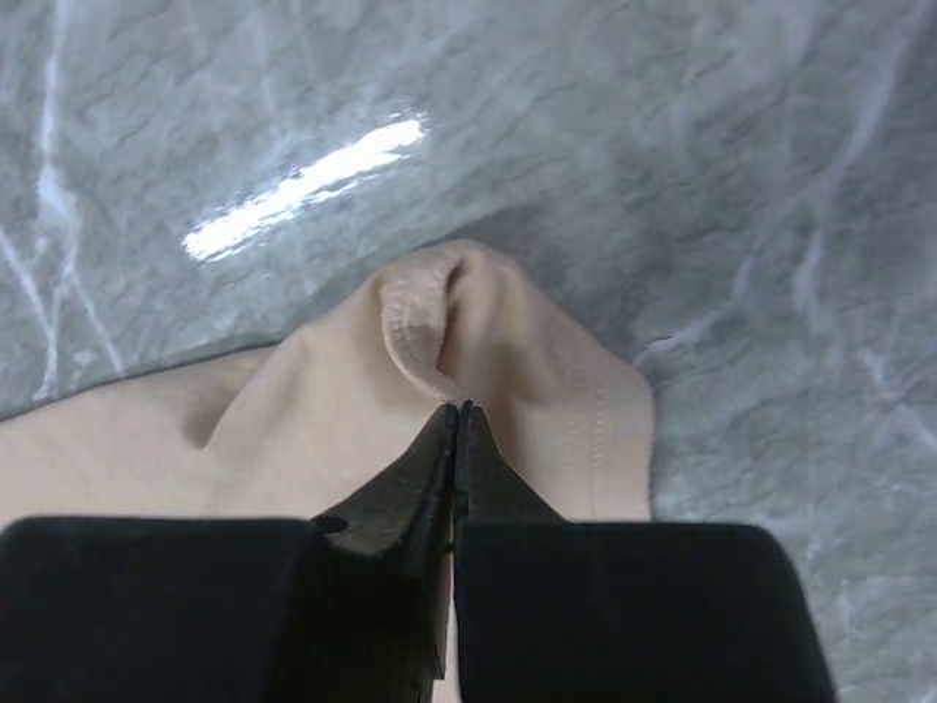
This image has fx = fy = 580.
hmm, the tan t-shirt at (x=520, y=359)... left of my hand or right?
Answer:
The tan t-shirt at (x=520, y=359)? right.
